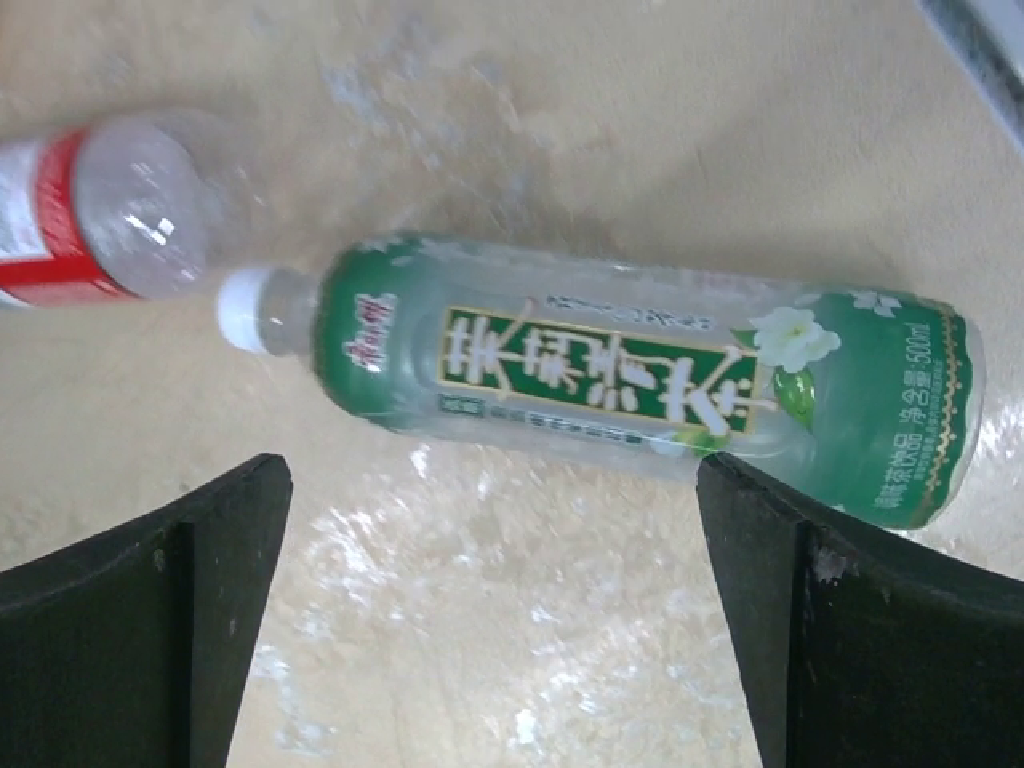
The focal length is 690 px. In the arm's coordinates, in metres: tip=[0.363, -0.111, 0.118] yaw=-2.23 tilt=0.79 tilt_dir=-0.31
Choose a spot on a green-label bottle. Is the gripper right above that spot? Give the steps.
Green-label bottle: pixel (624, 367)
Spot straight below the gripper: (543, 427)
Gap right in the picture ~ 0.021 m
Gap up in the picture ~ 0.017 m
Picture right, in the arm's axes = (cos(yaw), sin(yaw)) = (cos(-2.23), sin(-2.23)) = (-0.612, -0.790)
Picture up, in the arm's axes = (-sin(yaw), cos(yaw)) = (0.790, -0.612)
Move = gap right * picture right + gap up * picture up = 0.021 * (-0.612, -0.790) + 0.017 * (0.790, -0.612) = (0.001, -0.027) m
New position = tip + move = (0.363, -0.111) + (0.001, -0.027) = (0.364, -0.138) m
Distance to move = sqrt(0.001**2 + (-0.027)**2) = 0.027 m
Lined up (within 0.02 m)? 0.027 >= 0.02, so no
